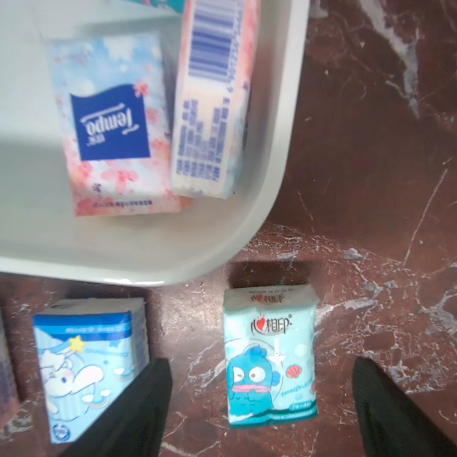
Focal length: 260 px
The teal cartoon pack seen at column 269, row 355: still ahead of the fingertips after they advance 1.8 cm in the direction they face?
Yes

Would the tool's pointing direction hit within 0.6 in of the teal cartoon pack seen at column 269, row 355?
No

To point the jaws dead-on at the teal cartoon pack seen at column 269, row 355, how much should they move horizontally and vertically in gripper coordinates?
0.4 cm right, 3.5 cm down

